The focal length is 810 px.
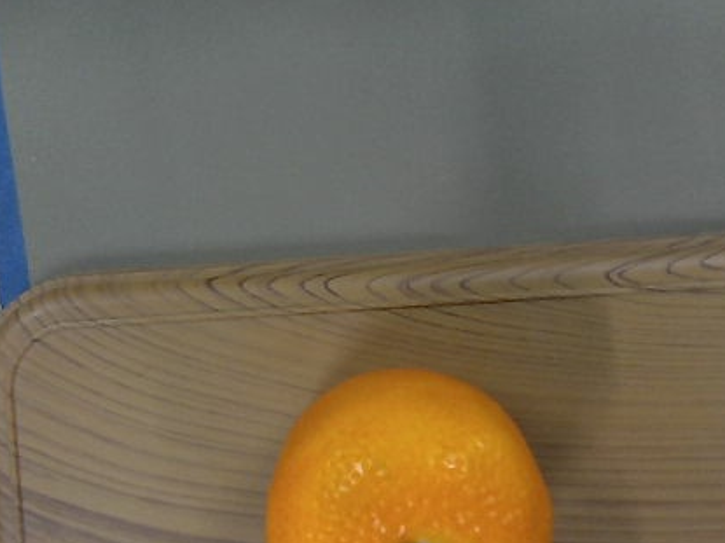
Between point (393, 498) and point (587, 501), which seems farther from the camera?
point (587, 501)

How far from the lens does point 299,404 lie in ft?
0.644

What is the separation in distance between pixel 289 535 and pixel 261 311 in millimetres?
54

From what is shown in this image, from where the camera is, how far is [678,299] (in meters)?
0.192

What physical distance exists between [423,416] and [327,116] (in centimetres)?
7.9

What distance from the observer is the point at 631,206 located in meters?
0.200

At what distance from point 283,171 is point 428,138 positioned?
0.037 m

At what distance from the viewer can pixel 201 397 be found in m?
0.198

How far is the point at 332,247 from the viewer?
0.665 ft

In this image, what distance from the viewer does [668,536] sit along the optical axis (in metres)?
0.194

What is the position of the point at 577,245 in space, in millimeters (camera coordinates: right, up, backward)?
(52, 6, -198)

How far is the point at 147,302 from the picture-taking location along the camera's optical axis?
0.652 ft

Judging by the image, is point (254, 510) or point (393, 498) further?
point (254, 510)

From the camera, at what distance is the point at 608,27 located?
0.650 ft

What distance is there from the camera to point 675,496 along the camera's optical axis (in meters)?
0.193

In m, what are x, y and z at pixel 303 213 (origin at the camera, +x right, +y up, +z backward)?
(-0.015, 0.014, -0.203)

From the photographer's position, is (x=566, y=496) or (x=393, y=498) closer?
(x=393, y=498)

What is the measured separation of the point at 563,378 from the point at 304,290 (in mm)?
65

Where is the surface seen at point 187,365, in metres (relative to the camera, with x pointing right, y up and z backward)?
(-0.042, -0.023, -0.198)

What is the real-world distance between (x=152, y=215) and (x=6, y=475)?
7.2 centimetres

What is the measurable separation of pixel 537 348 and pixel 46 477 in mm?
123
